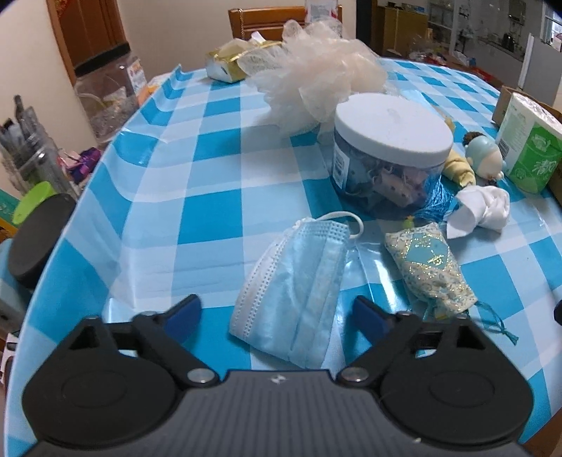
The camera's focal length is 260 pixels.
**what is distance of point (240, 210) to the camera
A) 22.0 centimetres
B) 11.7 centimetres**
A)

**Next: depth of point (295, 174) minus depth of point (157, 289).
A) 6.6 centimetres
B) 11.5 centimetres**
A)

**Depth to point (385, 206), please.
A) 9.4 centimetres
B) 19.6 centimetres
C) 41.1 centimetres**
B)

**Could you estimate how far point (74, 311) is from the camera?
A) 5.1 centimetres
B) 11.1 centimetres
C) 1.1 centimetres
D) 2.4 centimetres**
B)

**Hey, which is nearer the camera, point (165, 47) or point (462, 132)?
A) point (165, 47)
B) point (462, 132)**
B)

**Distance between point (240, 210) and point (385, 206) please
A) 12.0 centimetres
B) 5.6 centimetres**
A)

